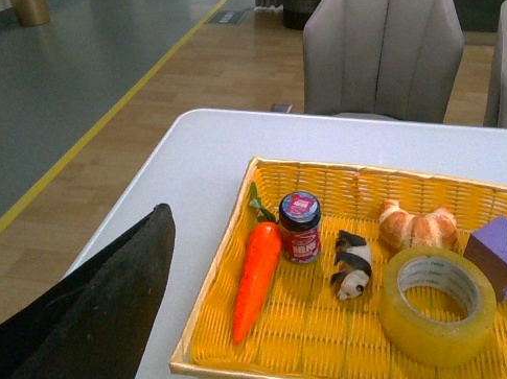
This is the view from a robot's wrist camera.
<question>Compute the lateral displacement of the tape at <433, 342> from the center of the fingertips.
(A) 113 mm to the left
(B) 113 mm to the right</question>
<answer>(B)</answer>
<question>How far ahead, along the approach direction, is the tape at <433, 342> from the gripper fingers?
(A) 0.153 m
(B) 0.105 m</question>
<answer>(A)</answer>
